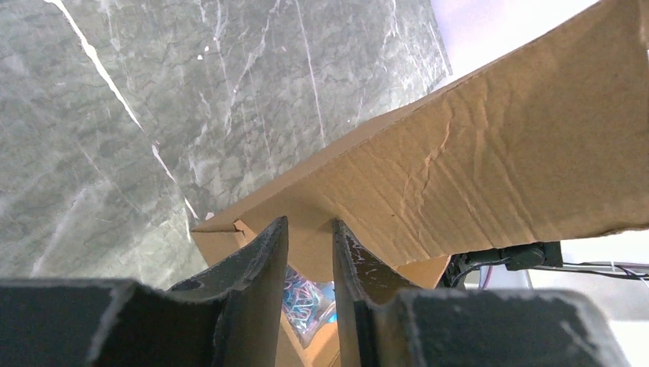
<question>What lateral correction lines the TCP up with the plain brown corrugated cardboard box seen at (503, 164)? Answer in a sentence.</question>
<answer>To be in line with the plain brown corrugated cardboard box seen at (503, 164), the fingertips should slide 68 millimeters right.</answer>
